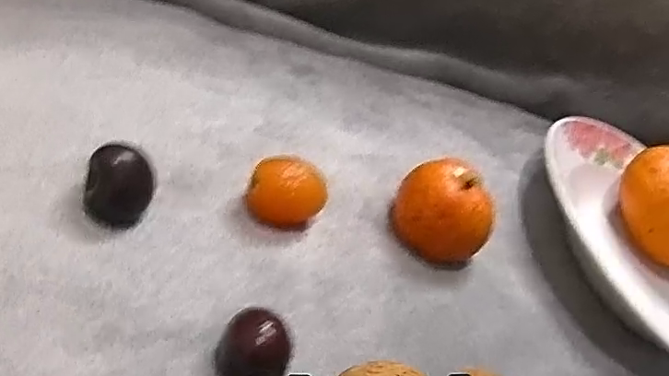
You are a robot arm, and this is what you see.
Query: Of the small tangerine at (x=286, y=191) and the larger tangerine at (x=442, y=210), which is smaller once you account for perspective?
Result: the small tangerine
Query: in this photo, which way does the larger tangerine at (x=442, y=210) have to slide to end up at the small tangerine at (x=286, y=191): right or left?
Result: left
